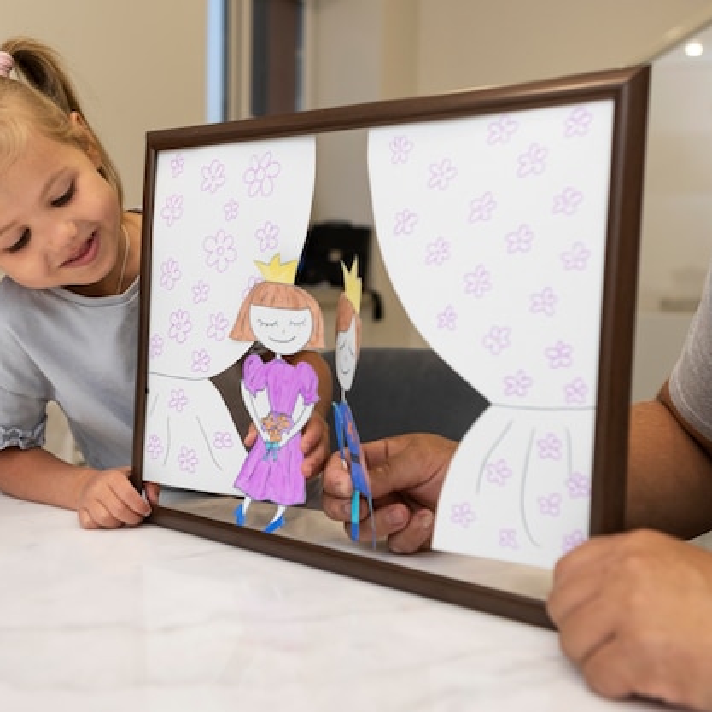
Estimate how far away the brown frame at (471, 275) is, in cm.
48.3
